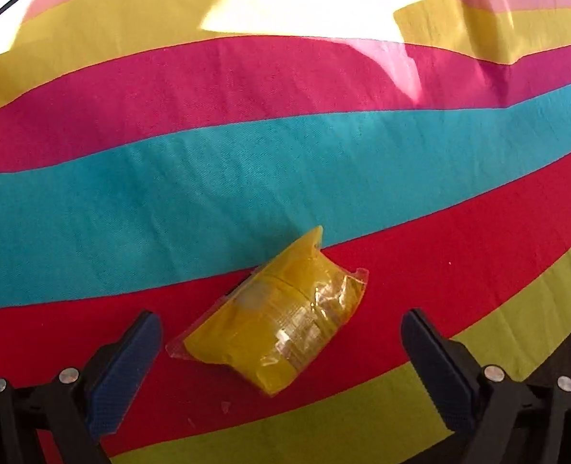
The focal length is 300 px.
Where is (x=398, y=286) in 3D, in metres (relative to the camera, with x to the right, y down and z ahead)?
(0.054, 0.026, 0.134)

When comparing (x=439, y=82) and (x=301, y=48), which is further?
(x=439, y=82)

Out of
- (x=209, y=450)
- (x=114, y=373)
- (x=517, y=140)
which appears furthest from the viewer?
(x=517, y=140)

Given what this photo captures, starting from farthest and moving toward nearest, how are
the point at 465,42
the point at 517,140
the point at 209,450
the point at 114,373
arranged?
the point at 517,140
the point at 465,42
the point at 209,450
the point at 114,373

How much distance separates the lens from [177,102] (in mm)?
113

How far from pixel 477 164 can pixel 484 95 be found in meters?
0.06

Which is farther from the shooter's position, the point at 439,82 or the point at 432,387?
the point at 439,82

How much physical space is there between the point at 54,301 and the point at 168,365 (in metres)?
0.05

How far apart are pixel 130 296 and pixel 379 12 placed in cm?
18.9

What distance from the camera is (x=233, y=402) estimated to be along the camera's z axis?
0.11 meters

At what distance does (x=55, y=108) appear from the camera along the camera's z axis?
9.5 cm

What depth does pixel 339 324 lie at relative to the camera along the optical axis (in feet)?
0.33

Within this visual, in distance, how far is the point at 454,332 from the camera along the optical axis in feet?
0.39

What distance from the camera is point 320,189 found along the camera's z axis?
0.14m

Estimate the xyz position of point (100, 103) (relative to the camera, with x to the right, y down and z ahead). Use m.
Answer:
(-0.081, -0.056, 0.102)

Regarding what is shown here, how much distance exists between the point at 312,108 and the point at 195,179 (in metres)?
0.06

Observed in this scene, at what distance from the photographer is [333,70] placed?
0.13 metres

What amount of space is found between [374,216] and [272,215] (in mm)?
53

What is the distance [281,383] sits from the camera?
8.9cm

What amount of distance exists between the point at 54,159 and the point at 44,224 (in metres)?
0.03

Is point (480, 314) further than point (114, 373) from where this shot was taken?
Yes

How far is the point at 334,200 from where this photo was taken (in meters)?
0.14

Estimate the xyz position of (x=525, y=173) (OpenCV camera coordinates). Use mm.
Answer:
(186, -45, 170)
